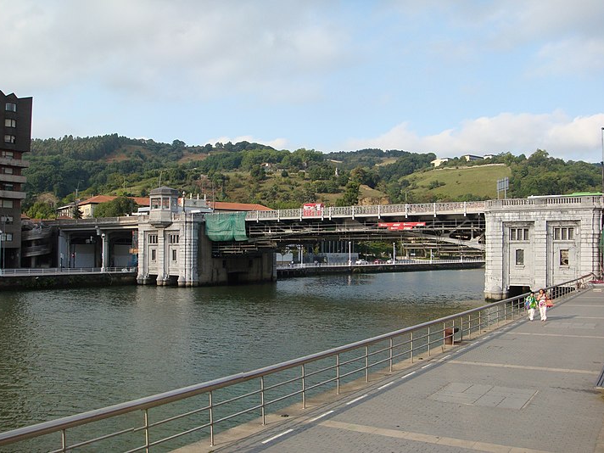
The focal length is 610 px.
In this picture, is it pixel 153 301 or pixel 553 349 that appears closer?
pixel 553 349

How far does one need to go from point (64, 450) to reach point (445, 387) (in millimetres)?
10757

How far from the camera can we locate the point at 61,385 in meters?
26.4

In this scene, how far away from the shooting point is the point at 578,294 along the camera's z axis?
146 feet

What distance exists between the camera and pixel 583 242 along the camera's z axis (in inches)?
2107

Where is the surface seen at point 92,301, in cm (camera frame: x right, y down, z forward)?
(-2208, 790, 6396)

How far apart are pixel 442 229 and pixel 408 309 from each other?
13154mm

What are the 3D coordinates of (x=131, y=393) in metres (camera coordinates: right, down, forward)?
(-7.01, 6.84, 24.98)

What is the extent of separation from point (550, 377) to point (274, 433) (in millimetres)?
9663

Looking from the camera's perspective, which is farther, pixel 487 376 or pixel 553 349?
pixel 553 349

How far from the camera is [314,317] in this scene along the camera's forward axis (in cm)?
5115

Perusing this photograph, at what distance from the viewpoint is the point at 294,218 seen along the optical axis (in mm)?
78872

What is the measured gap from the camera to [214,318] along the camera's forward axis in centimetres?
5006

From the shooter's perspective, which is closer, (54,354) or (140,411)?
(140,411)

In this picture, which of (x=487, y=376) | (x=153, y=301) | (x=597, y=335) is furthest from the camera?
(x=153, y=301)

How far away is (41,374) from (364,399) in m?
19.0

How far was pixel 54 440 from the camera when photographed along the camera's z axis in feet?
62.6

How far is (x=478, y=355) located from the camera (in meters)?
21.8

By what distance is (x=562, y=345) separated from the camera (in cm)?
2381

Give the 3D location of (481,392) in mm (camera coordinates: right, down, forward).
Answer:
(4755, 4398, 16330)

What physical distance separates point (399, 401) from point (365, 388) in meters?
1.92

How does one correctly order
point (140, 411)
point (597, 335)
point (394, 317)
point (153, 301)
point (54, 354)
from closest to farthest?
point (140, 411), point (597, 335), point (54, 354), point (394, 317), point (153, 301)

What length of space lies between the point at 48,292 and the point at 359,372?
58.0 meters
